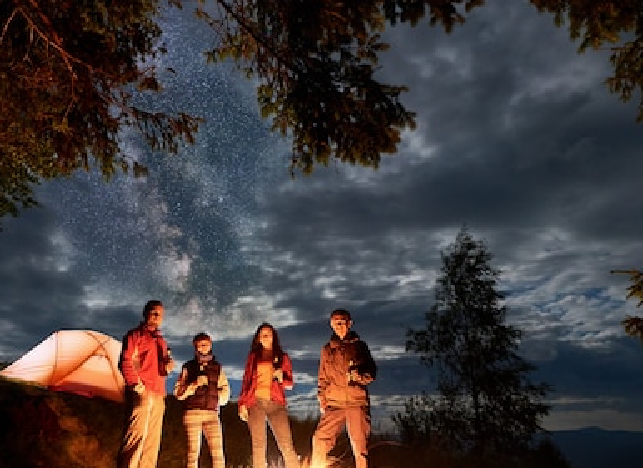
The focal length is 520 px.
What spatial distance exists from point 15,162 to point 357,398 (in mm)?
6980

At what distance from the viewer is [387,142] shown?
5548mm

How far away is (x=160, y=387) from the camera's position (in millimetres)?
7330

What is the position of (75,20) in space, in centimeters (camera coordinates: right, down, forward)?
(-286, -247, 585)

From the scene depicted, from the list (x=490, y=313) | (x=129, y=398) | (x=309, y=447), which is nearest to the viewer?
(x=129, y=398)

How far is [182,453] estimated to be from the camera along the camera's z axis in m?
11.2

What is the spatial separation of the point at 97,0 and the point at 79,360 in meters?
9.81

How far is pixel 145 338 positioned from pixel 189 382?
45.9 inches

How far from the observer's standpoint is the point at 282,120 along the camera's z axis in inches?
239

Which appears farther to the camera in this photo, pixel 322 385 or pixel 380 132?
pixel 322 385

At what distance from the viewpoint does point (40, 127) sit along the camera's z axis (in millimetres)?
6236

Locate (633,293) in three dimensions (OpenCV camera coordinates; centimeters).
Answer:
(368, 73, 660)

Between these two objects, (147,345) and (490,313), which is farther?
(490,313)

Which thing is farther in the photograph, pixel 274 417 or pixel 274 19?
pixel 274 417

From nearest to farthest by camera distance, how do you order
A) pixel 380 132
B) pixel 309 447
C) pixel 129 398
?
pixel 380 132 → pixel 129 398 → pixel 309 447

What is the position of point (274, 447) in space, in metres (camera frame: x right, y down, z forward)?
(-1.40, 6.17, 14.65)

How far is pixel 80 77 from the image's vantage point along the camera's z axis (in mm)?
5596

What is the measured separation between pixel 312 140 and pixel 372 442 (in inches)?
457

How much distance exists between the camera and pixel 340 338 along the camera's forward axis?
8.24 meters

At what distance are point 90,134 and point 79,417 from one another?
7.84 meters

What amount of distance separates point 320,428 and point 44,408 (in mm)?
5929

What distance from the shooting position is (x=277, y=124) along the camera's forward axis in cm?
612

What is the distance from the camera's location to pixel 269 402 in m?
8.17
